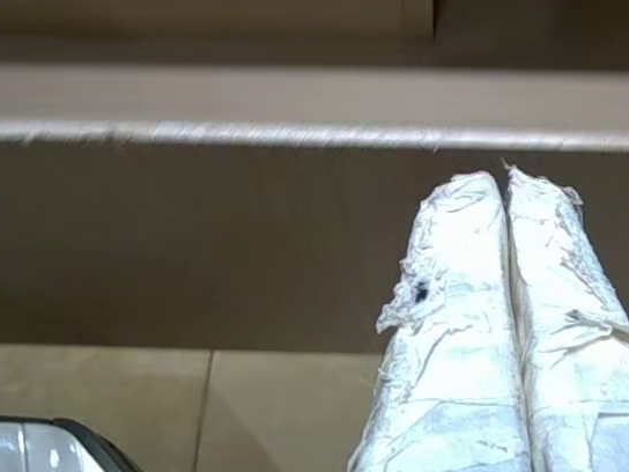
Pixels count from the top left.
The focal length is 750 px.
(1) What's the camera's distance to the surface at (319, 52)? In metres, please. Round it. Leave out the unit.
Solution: 0.50
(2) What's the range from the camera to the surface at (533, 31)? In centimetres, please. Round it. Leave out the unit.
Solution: 48
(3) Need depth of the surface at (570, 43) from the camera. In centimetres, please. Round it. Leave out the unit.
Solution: 48
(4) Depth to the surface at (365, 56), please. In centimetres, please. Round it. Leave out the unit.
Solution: 49
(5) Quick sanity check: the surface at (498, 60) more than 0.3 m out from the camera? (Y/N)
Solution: Y
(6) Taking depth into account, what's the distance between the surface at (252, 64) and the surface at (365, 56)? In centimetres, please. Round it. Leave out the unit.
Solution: 7
